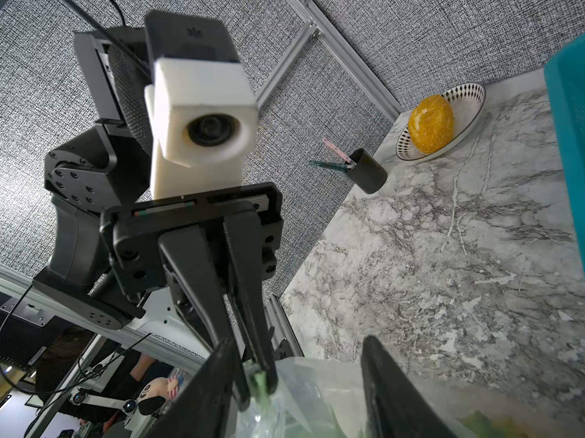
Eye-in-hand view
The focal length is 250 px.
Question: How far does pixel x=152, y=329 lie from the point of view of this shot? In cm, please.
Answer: about 39.6 centimeters

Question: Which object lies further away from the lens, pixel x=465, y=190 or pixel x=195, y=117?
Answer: pixel x=465, y=190

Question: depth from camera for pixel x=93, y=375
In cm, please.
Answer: about 76.3 centimeters

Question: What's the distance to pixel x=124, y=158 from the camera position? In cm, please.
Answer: about 19.8 centimeters

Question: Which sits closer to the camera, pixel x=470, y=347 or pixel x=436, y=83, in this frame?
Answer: pixel x=470, y=347

